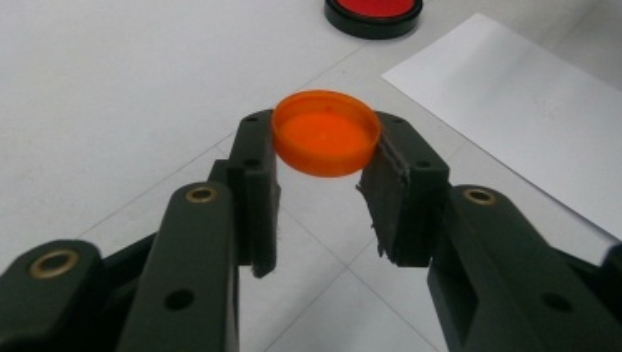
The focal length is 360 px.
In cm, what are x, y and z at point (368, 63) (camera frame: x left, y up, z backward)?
(-3.7, 7.2, -23.4)

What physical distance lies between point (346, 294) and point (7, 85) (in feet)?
0.747

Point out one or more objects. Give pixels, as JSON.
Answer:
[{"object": "cap", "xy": [326, 132]}]

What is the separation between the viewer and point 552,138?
0.673ft

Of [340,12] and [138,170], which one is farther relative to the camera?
[340,12]

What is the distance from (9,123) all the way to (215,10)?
0.149 metres

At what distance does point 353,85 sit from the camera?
221 millimetres

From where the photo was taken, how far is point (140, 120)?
197mm

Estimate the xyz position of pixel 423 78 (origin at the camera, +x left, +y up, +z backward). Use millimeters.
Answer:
(-70, 61, -228)

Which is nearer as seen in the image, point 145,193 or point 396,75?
point 145,193

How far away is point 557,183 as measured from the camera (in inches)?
7.38

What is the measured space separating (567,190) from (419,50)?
4.79 inches

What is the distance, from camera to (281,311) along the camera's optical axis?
0.145 meters

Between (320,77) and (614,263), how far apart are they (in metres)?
0.184

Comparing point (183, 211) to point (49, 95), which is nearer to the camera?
point (183, 211)

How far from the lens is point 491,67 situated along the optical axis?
0.237 meters

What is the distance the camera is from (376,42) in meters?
0.247

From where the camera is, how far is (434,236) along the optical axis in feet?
0.280
